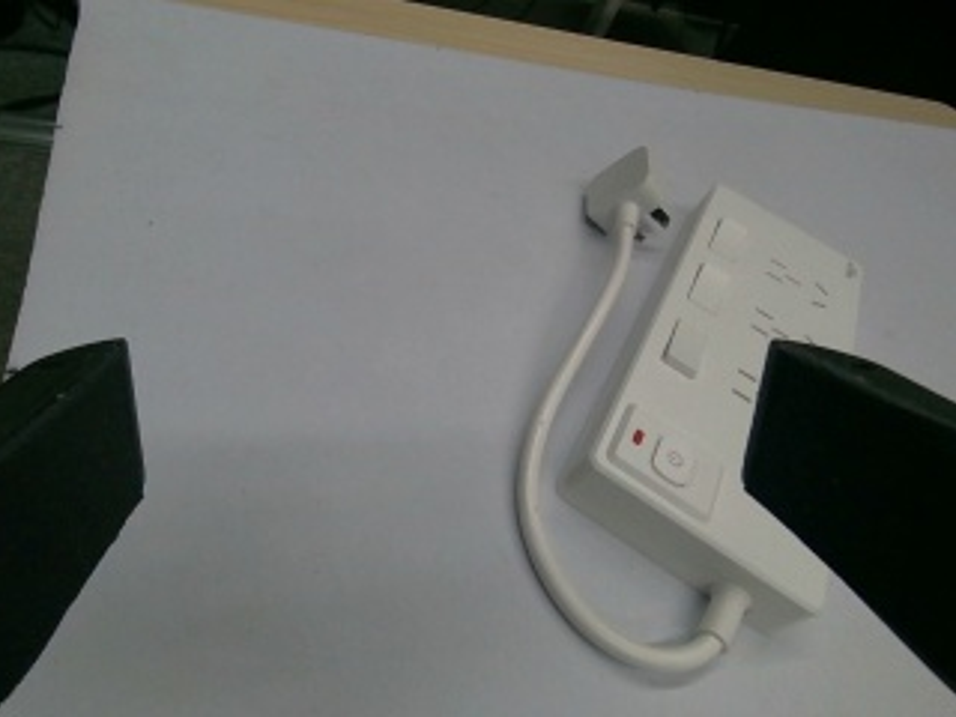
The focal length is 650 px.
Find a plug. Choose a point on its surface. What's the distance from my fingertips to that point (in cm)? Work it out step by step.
Where the fingertips would meet: at (458, 370), depth ≈ 11.2 cm
Plug: at (622, 186), depth ≈ 31.6 cm
Forward = object depth - fingertip depth = 31.6 - 11.2 = 20.4 cm
Right of the fingertips ≈ 9.9 cm
Down from the fingertips ≈ -8.6 cm
Distance = sqrt(forward^2 + right^2 + down^2) = sqrt(20.4^2 + 9.9^2 + (-8.6)^2) = 24.3 cm
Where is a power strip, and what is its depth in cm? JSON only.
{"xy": [754, 288], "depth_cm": 29.5}
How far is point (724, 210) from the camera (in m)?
0.328
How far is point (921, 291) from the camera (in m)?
0.383
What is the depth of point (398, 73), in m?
0.366
